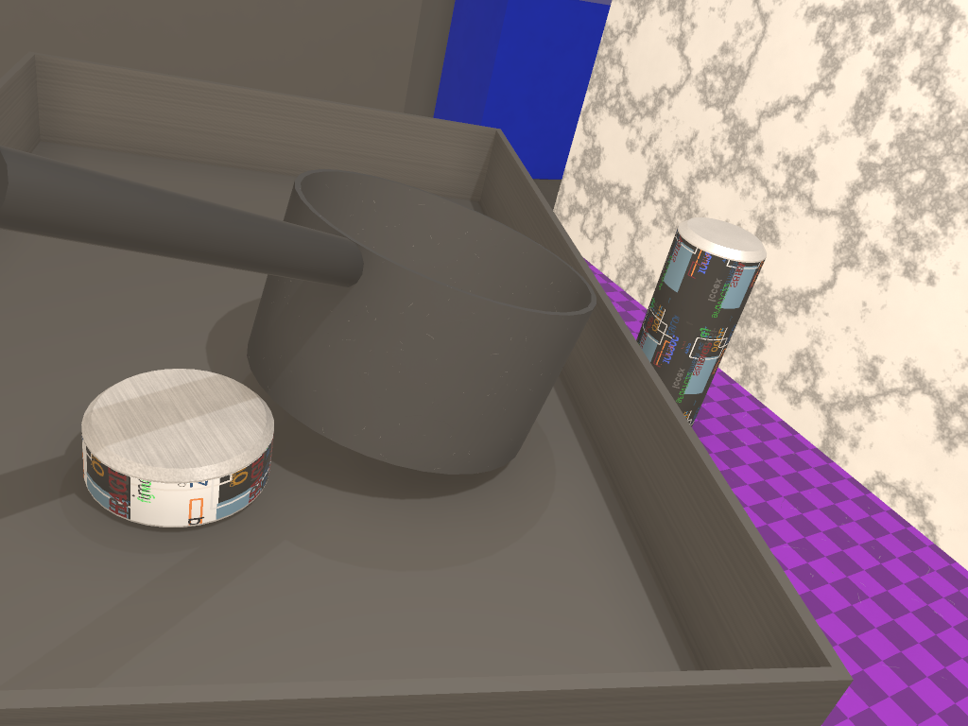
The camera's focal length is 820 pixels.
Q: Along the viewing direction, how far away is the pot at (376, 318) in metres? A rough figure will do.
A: Roughly 0.37 m
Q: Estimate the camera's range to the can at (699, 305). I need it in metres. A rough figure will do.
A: Roughly 0.47 m
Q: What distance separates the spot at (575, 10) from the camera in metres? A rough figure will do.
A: Roughly 2.56 m
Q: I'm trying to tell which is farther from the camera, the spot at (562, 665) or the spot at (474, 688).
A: The spot at (562, 665)
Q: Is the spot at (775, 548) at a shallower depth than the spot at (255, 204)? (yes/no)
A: Yes
